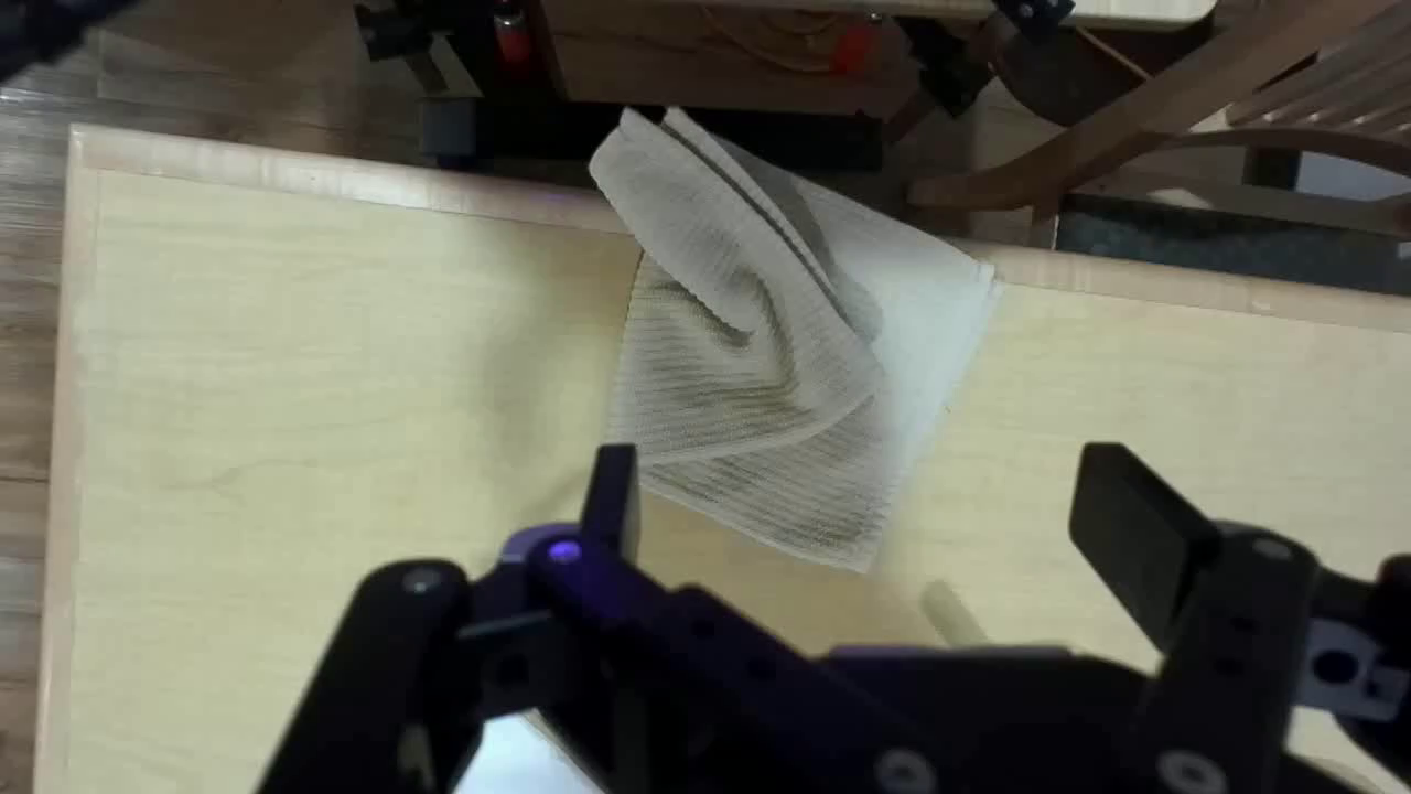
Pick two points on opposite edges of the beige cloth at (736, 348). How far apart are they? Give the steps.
True span ~ 20.9 cm
Edge pixels: (665, 495), (816, 186)
Span in the image = sqrt((816 - 665)**2 + (495 - 186)**2) = 344 px
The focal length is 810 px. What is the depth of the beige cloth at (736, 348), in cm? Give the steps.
Distance = focal length * true span / span in the image = 810 * 20.9 / 344 = 49.2 cm
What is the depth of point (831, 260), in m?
0.488
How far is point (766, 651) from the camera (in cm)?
8.9
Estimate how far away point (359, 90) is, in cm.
120.5
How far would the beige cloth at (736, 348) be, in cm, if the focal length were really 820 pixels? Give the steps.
Distance = focal length * true span / span in the image = 820 * 20.9 / 344 = 49.8 cm
